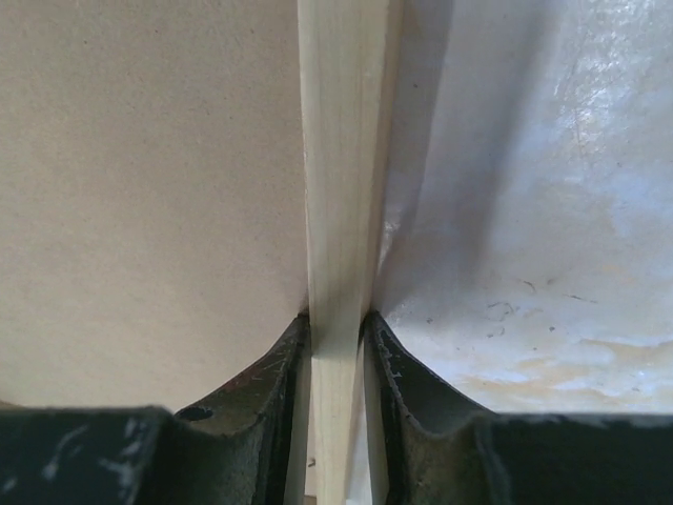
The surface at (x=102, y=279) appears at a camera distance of 18 centimetres.
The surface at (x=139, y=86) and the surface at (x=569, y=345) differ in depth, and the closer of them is the surface at (x=139, y=86).
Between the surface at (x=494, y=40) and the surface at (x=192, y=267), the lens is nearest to the surface at (x=494, y=40).
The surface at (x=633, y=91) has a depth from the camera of 8 centimetres.
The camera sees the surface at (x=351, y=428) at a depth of 19 centimetres.
